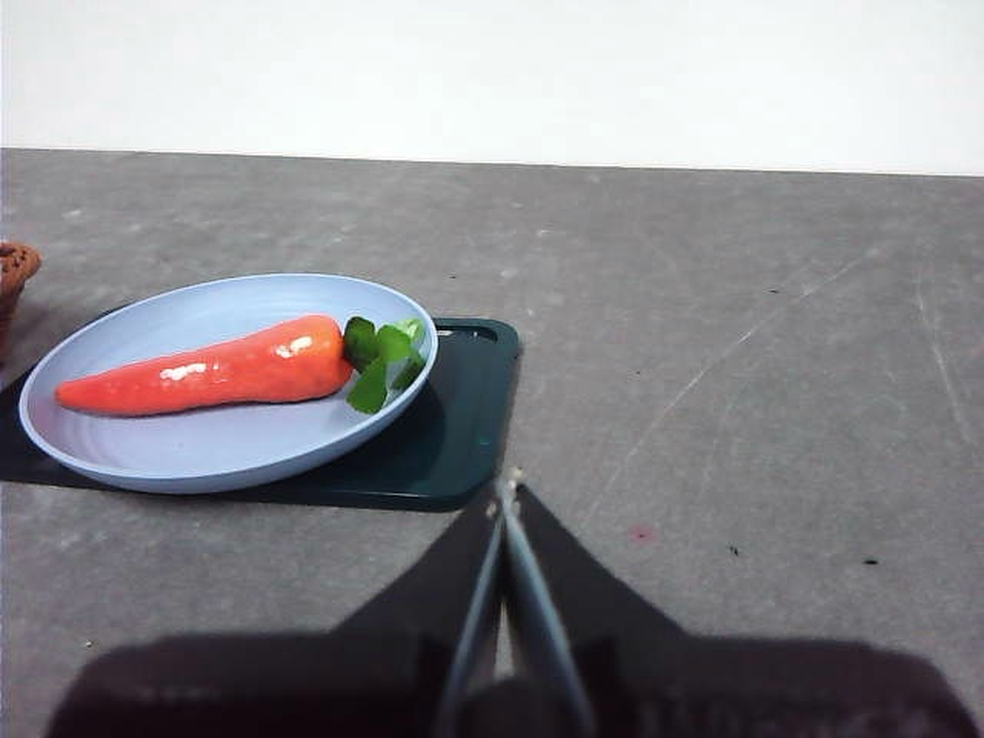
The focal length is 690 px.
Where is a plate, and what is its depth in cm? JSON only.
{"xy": [231, 446], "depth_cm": 32.5}
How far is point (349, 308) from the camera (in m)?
0.413
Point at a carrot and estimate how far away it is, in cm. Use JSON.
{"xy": [288, 362], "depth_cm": 33.4}
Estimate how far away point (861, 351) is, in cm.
40.6
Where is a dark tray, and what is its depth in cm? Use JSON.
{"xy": [432, 460], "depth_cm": 31.9}
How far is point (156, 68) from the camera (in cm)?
72.4
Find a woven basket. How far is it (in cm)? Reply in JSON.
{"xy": [19, 260], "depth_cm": 37.7}
